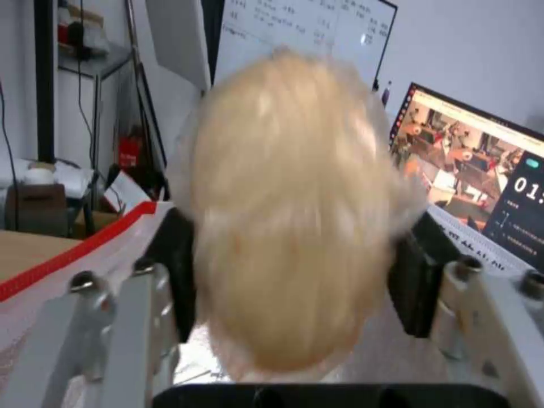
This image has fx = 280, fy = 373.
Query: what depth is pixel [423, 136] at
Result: It's 1.15 m away.
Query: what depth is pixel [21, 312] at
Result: It's 0.13 m away.
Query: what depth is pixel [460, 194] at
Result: It's 1.07 m away.
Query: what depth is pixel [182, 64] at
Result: It's 1.54 m away.
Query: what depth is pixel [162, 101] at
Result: It's 2.56 m away.
